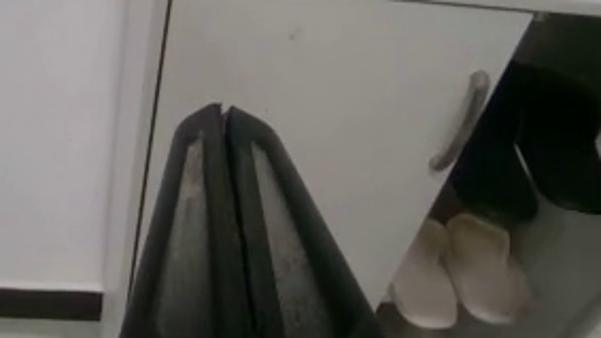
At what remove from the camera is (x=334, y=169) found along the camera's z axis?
1.758ft

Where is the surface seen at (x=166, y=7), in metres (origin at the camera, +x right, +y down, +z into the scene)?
(-0.079, -0.096, 0.402)

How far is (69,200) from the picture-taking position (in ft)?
2.889

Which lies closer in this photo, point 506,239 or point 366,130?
point 366,130

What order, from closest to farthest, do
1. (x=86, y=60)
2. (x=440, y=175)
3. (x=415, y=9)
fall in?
(x=415, y=9)
(x=440, y=175)
(x=86, y=60)

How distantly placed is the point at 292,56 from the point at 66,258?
25.08 inches

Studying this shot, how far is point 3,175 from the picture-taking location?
828 mm

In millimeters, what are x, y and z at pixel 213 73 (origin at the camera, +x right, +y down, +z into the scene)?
(-57, -62, 445)

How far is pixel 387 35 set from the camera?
1.514 feet

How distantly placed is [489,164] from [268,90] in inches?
10.89

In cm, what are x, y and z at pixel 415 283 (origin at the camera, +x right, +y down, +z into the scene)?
(12.4, 12.9, 82.3)

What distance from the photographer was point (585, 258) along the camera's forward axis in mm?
799

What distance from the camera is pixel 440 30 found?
47.0 centimetres

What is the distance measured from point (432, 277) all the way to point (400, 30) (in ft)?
1.444

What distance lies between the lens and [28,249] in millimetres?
930

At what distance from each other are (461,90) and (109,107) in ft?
1.382

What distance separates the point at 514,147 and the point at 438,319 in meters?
0.210

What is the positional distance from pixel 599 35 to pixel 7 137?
66.4 centimetres

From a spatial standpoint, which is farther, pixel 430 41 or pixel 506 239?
pixel 506 239

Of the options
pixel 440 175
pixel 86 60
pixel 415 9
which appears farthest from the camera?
pixel 86 60

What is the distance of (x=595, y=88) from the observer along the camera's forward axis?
797 mm

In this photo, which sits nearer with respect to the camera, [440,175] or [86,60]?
[440,175]

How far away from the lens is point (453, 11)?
46.2 centimetres
